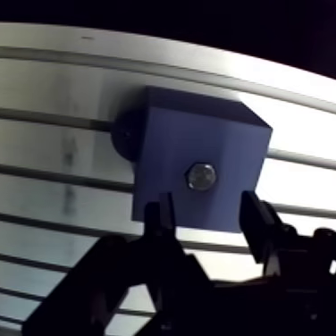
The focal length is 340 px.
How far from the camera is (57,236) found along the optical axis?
30.0 cm

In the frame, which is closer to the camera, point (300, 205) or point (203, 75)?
point (203, 75)

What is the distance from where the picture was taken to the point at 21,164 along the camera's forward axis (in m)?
0.270

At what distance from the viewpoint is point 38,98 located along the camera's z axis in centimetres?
24.9

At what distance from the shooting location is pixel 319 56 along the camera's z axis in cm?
24.9

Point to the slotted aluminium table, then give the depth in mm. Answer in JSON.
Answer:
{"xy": [21, 98], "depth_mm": 248}

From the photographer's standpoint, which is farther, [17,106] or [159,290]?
[17,106]

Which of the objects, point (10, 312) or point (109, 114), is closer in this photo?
point (109, 114)

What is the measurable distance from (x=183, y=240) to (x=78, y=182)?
11.0 cm

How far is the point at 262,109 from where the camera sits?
264mm

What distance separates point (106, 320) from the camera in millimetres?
112

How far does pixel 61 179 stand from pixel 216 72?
0.155 meters

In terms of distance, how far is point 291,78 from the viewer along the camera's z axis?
0.254 metres

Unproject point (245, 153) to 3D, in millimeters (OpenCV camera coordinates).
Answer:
(47, -9, 202)

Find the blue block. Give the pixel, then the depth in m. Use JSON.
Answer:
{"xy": [190, 134], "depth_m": 0.195}

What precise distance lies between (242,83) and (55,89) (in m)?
0.145

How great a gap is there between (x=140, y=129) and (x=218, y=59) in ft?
0.258

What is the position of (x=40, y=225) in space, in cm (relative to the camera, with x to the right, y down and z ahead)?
(-11.7, 5.3, 29.8)

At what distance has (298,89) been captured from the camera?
0.258 m
